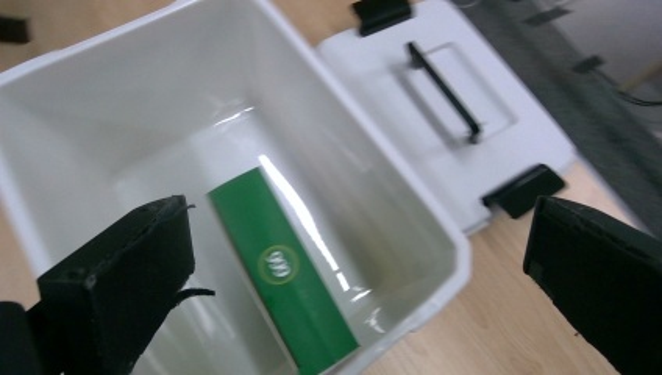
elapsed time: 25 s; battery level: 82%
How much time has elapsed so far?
25 seconds
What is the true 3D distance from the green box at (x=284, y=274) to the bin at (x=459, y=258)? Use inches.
The green box at (x=284, y=274) and the bin at (x=459, y=258) sit about 3.5 inches from each other.
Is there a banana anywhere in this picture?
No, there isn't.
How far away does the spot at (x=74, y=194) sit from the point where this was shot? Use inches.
The spot at (x=74, y=194) has a depth from the camera of 8.9 inches.
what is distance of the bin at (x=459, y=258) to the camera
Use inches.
The range from the camera to the bin at (x=459, y=258) is 6.8 inches.
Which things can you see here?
A white plastic bin, a green box, a white lid with a black handle and latches, a wooden surface and black gripper fingers.
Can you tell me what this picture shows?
A gripper is held over an open white plastic bin with a green box inside, and a white lid lies beside it on a wooden surface.
